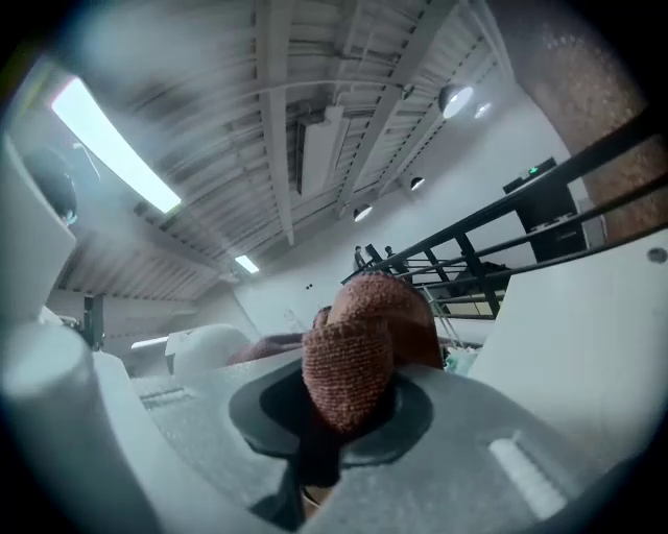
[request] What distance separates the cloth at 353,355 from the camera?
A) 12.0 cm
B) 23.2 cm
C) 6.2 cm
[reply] C
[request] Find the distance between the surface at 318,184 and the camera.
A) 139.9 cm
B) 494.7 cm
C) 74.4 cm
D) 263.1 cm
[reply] D
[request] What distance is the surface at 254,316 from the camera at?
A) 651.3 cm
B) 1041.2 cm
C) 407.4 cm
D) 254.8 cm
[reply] C
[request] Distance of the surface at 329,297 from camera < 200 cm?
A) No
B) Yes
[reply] A
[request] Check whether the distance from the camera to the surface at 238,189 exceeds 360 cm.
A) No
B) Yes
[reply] A
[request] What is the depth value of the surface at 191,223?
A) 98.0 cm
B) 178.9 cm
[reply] B
